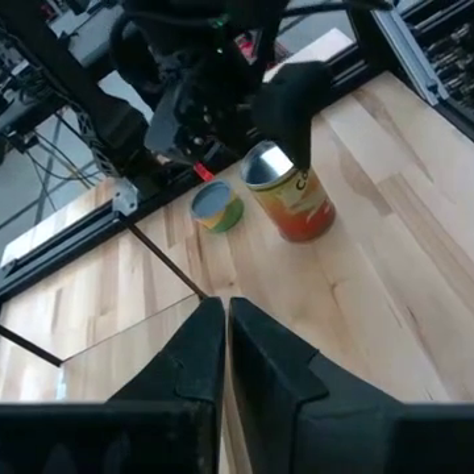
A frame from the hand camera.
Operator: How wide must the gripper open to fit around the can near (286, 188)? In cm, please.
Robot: My estimate is 6.0 centimeters.
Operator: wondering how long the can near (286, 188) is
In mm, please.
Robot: That's around 118 millimeters.
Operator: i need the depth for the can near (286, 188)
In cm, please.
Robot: It's roughly 41.2 centimeters from the lens.
